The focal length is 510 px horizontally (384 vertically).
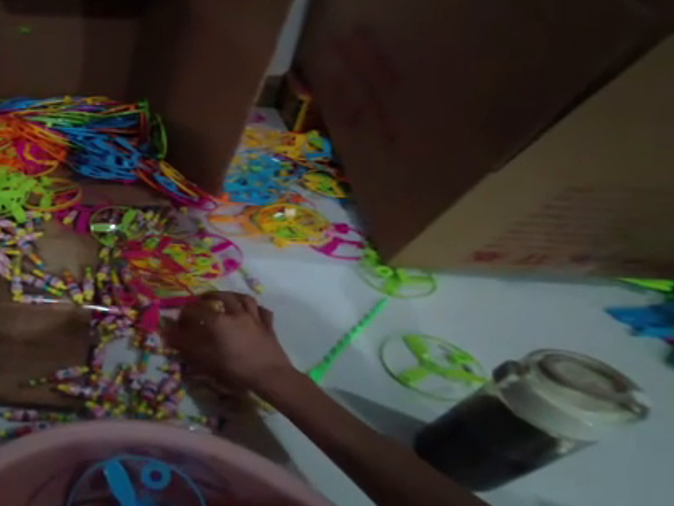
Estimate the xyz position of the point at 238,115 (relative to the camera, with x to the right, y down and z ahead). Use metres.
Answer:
(-0.107, -0.233, 0.671)

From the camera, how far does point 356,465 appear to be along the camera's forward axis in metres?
0.45

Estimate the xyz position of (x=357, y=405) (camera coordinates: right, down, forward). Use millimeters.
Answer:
(10, 200, 624)

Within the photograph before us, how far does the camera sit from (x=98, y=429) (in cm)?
37.5

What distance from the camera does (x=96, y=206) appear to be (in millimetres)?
688

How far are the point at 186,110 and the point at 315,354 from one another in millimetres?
455

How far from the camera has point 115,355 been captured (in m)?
0.54

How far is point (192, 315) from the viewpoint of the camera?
23.95 inches

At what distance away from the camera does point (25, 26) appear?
0.76 m

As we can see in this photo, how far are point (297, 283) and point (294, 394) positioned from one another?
27.2cm

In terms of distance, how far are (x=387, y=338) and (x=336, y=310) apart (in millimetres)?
62

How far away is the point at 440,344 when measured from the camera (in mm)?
723

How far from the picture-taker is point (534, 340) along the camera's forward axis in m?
0.80

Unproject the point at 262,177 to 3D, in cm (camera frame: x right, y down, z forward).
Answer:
(-10.8, -16.5, 90.5)

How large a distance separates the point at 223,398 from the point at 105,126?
565 mm

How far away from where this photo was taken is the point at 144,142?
0.77 m
